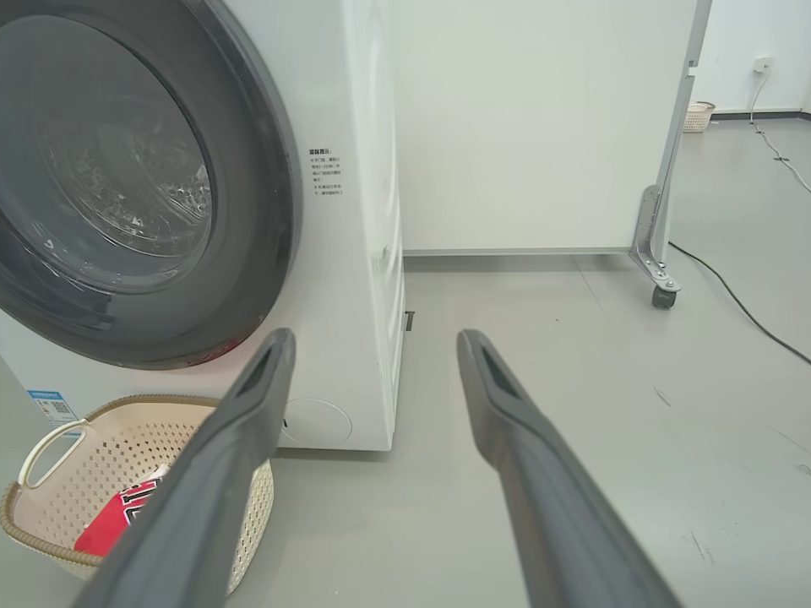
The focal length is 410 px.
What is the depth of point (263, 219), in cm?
40.2
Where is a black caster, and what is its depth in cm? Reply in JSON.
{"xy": [661, 296], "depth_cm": 89.8}
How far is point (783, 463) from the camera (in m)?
0.56
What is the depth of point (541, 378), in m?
0.78
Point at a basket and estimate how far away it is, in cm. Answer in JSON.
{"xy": [140, 429], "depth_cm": 62.3}
